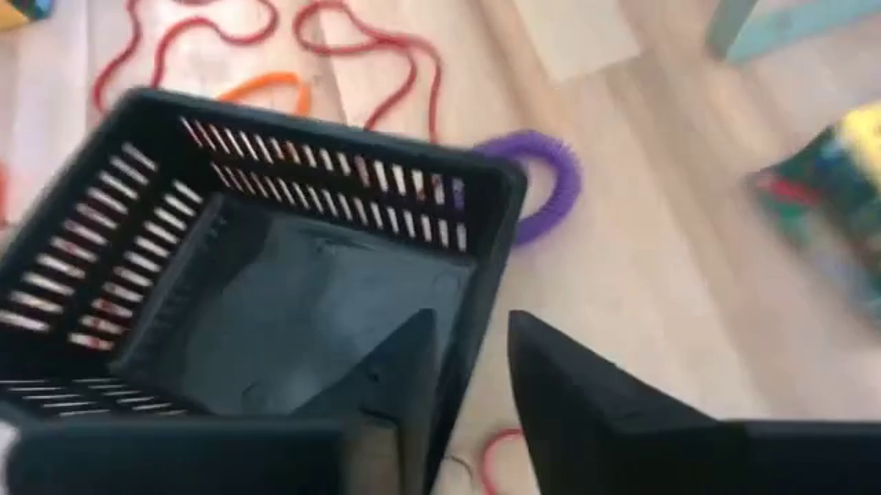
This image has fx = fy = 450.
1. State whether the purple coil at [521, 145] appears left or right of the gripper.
Right
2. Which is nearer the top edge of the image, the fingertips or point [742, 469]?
The fingertips
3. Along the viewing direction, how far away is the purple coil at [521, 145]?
About 18.7 cm
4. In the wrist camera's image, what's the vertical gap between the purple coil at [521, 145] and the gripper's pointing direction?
Up: 3.2 cm
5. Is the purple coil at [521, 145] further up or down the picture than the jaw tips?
Up
